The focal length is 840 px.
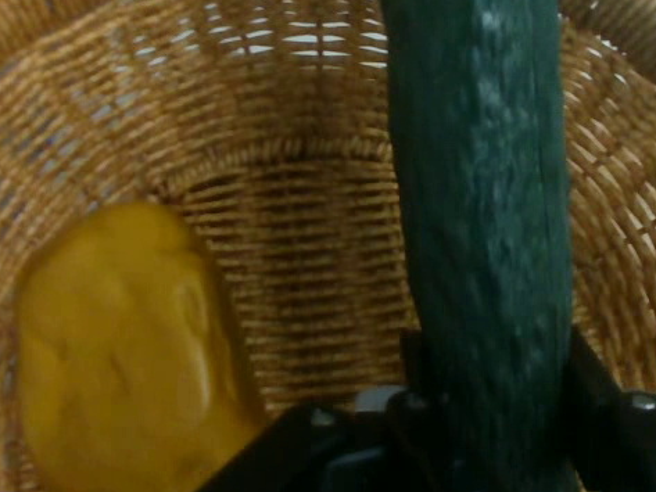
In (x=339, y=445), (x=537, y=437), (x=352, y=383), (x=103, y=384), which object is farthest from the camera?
(x=352, y=383)

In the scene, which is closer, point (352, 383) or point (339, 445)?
point (339, 445)

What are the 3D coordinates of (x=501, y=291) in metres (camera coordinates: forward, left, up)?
(0.145, -0.030, -0.008)

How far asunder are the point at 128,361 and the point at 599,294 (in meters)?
0.138

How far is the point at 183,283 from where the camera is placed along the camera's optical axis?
8.67 inches

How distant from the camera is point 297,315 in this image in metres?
0.265

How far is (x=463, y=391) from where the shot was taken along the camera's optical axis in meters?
0.150

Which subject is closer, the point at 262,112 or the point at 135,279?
the point at 135,279

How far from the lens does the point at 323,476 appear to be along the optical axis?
126 mm

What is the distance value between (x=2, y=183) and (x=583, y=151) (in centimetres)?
16.9

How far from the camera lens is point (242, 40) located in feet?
0.830

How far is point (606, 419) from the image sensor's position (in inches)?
5.26

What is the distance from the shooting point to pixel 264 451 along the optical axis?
124 mm

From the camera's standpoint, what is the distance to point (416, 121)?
14.5 cm

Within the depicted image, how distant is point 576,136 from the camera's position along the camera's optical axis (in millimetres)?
240

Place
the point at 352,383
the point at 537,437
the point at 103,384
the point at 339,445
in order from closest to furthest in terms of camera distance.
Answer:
the point at 339,445, the point at 537,437, the point at 103,384, the point at 352,383

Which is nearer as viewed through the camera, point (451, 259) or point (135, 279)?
point (451, 259)

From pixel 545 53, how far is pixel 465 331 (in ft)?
0.165

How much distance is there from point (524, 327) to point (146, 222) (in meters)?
0.121

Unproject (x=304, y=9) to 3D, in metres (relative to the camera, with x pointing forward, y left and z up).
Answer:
(0.248, 0.007, 0.070)

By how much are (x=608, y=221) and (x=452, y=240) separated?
0.115m

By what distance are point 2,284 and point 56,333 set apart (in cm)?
5.1

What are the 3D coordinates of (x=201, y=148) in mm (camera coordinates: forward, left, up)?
(270, 40, 31)
